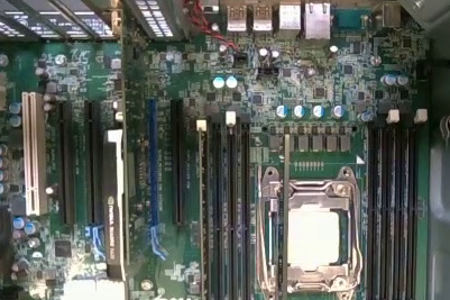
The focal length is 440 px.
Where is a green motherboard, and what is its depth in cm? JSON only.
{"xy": [253, 98], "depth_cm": 32.3}
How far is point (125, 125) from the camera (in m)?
0.252
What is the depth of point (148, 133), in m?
0.314
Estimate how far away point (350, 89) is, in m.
0.326
